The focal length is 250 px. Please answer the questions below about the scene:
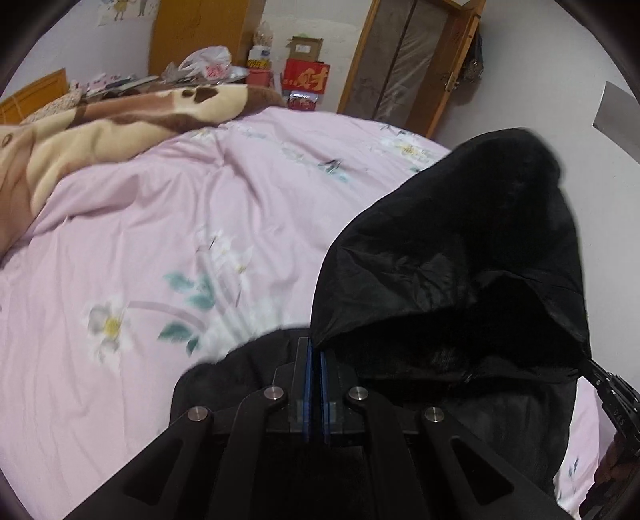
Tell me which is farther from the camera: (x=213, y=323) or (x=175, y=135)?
(x=175, y=135)

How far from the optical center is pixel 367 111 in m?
2.175

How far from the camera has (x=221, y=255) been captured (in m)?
0.280

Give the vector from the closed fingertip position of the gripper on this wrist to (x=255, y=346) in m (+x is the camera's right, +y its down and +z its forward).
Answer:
(-0.054, 0.023, 0.073)

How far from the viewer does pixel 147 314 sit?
0.204 metres

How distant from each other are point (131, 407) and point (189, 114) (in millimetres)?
650

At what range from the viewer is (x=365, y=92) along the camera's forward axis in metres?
1.987

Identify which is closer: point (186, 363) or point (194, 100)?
point (186, 363)

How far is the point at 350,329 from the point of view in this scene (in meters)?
0.111

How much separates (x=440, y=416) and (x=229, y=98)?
2.581ft

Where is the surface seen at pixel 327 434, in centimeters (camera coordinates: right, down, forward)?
(0.3, 4.5, 6.2)

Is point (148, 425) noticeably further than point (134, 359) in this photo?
No

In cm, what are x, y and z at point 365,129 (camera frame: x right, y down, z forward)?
(16.2, -51.0, 71.8)

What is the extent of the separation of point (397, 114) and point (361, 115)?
16.35 inches

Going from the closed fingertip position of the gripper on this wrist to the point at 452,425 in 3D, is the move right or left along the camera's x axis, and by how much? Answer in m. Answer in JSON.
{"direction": "right", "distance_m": 0.039}

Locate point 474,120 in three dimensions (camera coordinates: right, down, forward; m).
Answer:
(1.255, -1.279, 1.374)

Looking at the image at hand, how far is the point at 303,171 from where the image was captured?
405 mm

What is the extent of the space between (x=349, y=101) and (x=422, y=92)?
2.529 feet

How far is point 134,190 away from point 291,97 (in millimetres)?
2027

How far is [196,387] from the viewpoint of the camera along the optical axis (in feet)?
0.474

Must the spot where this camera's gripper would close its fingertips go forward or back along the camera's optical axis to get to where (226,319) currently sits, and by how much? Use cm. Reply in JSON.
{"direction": "forward", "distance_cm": 10.9}

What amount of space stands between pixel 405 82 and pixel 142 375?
2.971m

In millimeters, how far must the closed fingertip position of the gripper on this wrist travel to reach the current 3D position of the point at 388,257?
62

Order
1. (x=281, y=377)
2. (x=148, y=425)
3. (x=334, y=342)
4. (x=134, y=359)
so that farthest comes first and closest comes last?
(x=134, y=359) > (x=148, y=425) > (x=334, y=342) > (x=281, y=377)

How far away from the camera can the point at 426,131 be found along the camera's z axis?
61.59 inches

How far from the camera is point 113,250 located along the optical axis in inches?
10.00

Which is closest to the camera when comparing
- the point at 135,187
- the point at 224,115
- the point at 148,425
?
the point at 148,425
